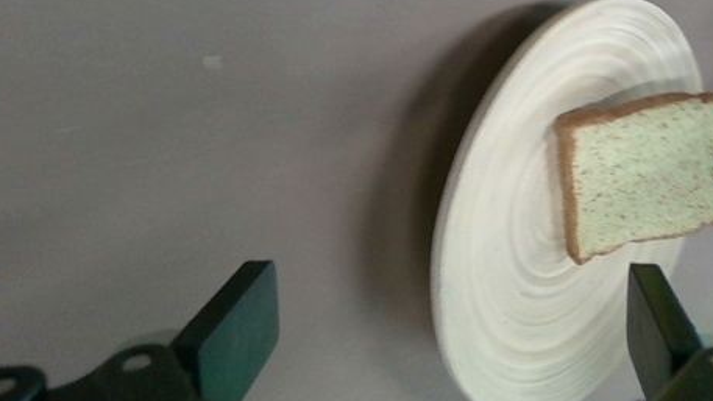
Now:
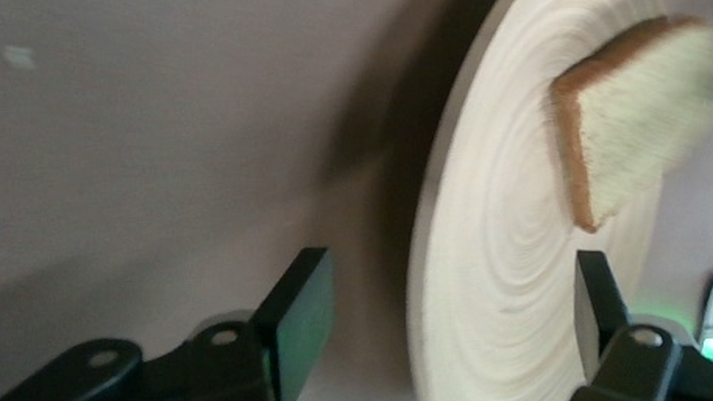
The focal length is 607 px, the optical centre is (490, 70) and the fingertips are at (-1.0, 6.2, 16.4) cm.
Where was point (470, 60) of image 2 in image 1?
[493, 87]
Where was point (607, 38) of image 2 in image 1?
[638, 83]
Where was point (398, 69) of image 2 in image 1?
[450, 89]
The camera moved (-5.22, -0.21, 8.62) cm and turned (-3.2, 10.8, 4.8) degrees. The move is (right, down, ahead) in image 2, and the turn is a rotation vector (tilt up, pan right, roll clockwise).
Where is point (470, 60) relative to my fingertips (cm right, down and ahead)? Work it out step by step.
In image 1: (493, 87)
Lens distortion: small
Corrected for the turn = (493, 87) rotated by (3.2, -10.8, -4.8) degrees = (377, 58)
Disparity in x = 377 − 470 = -93 px
Pixels from centre = 377 − 490 = -113 px
Depth = (focal length × move right − pixels from centre × move ahead) / disparity = (607 × (-5.22) − (-113) × 8.62) / (-93) = (-3168.54 − (-974.06)) / (-93) = -2194.48 / (-93) = 23.6 cm
Right of the camera = (x − centre x) × depth / focal length = (470 − 490) × 23.6 / 607 = -0.8 cm
Down from the camera = (y − centre y) × depth / focal length = (60 − 70) × 23.6 / 607 = -0.4 cm
From the fingertips = (right, down, depth) − fingertips = (-0.8, -0.4, 23.6) − (-1.0, 6.2, 16.4) = (0.2, -6.6, 7.2) cm
Between the fingers? no
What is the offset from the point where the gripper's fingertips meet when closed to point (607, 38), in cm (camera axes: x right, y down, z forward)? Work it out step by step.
In image 1: (638, 83)
Lens distortion: small
Corrected for the turn = (638, 83) rotated by (3.2, -10.8, -4.8) degrees = (520, 42)
Disparity in x = 520 − 607 = -87 px
Pixels from centre = 520 − 490 = 30 px
Depth = (focal length × move right − pixels from centre × move ahead) / disparity = (607 × (-5.22) − 30 × 8.62) / (-87) = (-3168.54 − 258.6) / (-87) = -3427.14 / (-87) = 39.4 cm
Right of the camera = (x − centre x) × depth / focal length = (607 − 490) × 39.4 / 607 = 7.6 cm
Down from the camera = (y − centre y) × depth / focal length = (38 − 70) × 39.4 / 607 = -2.1 cm
From the fingertips = (right, down, depth) − fingertips = (7.6, -2.1, 39.4) − (-1.0, 6.2, 16.4) = (8.6, -8.3, 23.0) cm
Between the fingers? no
